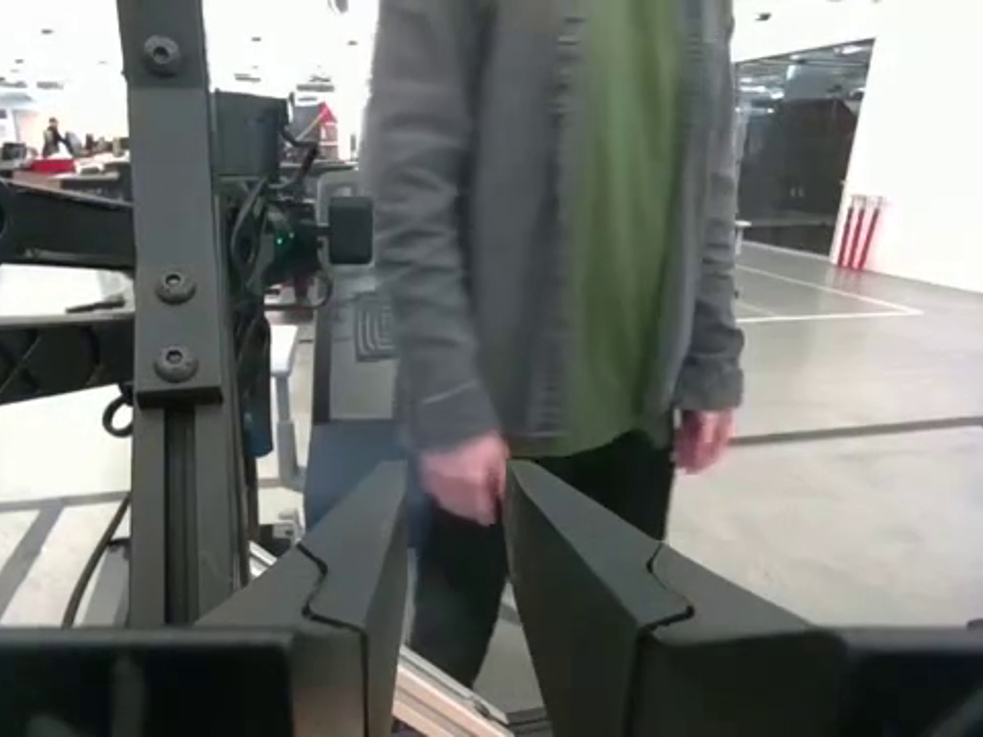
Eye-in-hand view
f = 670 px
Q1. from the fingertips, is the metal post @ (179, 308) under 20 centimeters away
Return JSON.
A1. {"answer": true}

